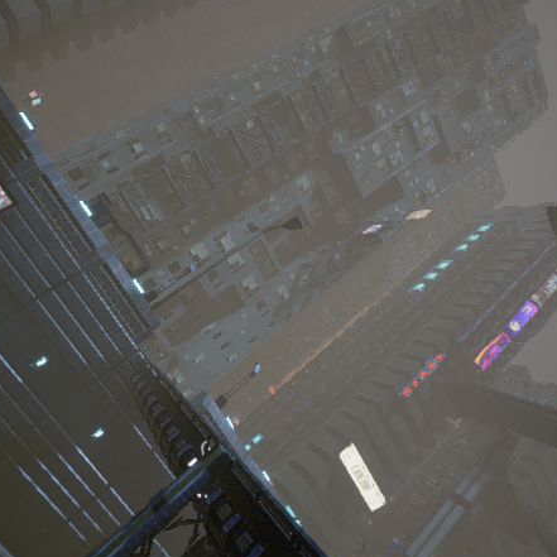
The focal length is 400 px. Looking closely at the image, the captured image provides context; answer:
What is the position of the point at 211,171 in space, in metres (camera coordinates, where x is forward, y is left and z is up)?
(38.67, 6.59, 10.44)

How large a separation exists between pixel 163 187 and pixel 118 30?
4342 centimetres

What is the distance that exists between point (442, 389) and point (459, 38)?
47034 mm

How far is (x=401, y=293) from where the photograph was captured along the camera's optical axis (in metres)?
72.1

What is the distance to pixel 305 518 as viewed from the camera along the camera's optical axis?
4862cm

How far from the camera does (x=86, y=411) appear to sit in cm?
2381

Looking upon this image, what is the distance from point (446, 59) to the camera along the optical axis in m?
57.5

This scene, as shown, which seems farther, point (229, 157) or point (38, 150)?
point (229, 157)

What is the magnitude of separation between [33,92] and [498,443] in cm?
6133

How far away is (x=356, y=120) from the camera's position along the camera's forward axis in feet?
159

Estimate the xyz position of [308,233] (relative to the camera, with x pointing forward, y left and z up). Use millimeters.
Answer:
(53362, -3813, 6007)

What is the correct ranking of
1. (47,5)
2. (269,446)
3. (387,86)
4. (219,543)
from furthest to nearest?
(269,446) → (387,86) → (47,5) → (219,543)

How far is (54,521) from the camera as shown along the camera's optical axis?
23141 millimetres

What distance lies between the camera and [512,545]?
64.2 meters

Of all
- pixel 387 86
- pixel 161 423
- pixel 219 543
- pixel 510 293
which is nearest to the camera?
pixel 219 543

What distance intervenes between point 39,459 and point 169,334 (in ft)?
74.2

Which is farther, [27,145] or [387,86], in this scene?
[387,86]

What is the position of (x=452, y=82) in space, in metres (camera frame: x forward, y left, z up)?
(58.53, -24.43, 27.73)

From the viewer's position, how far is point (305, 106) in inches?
1717

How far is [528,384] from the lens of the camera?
72347mm

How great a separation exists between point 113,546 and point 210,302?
115 ft

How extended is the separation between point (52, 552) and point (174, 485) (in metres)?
16.7
